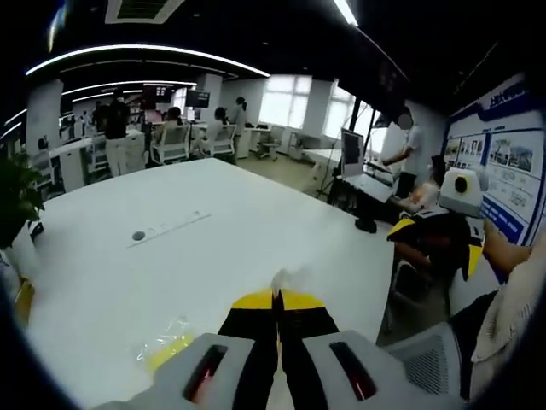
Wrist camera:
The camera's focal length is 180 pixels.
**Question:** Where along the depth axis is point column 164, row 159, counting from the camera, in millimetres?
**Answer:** about 2232 mm

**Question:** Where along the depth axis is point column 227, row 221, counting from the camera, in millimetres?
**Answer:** about 545 mm

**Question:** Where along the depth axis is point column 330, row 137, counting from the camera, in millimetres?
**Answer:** about 4545 mm

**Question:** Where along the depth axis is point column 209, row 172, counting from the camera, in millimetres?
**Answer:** about 923 mm

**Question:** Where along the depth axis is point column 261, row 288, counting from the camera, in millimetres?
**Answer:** about 351 mm

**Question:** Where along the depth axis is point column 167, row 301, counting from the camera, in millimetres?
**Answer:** about 264 mm

